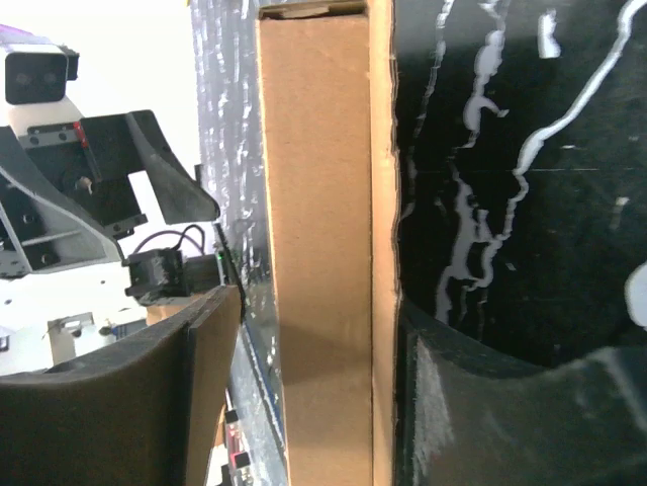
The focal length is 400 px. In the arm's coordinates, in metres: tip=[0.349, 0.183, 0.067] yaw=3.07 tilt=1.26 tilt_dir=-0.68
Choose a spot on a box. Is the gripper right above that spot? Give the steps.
Box: at (327, 85)
Where the gripper would land: (417, 273)
Error right in the picture ~ 0.027 m (measured parallel to the ground, though from here the point appears left of the landing spot)
Error up in the picture ~ 0.070 m
Picture right, in the arm's axes = (cos(yaw), sin(yaw)) = (cos(3.07), sin(3.07)) = (-0.997, 0.072)
Picture up, in the arm's axes = (-sin(yaw), cos(yaw)) = (-0.072, -0.997)
Move = error right * picture right + error up * picture up = 0.027 * (-0.997, 0.072) + 0.070 * (-0.072, -0.997) = (-0.032, -0.068) m
Goal = tip + move = (0.349, 0.183) + (-0.032, -0.068) = (0.317, 0.115) m
Length of the move = sqrt((-0.032)**2 + (-0.068)**2) = 0.075 m
Lined up (within 0.02 m)? 0.075 >= 0.02, so no
